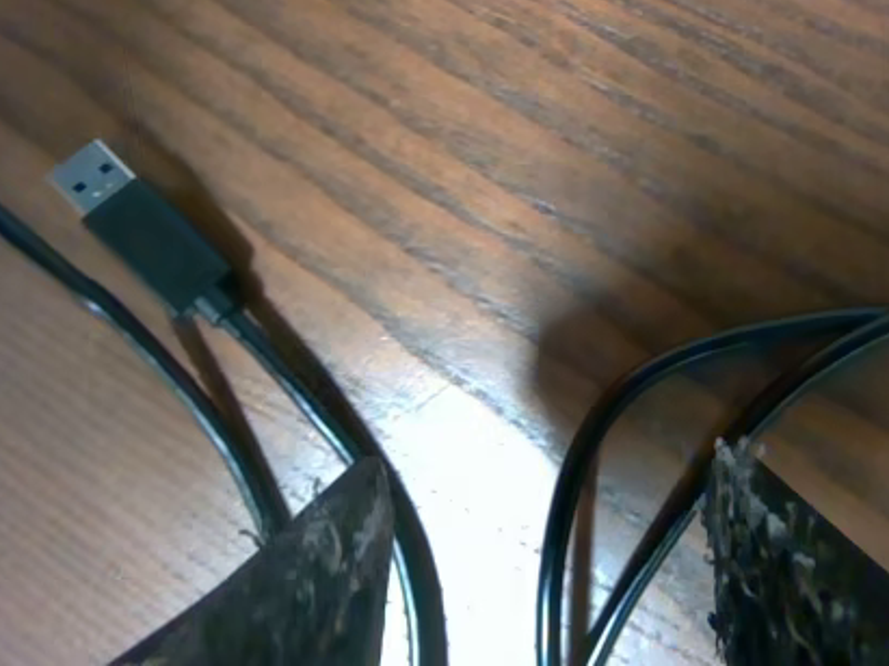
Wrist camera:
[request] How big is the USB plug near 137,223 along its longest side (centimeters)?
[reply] 4.4 cm.
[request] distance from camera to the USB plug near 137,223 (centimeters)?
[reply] 13.5 cm.
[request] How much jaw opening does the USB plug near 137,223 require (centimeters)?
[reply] 1.3 cm.
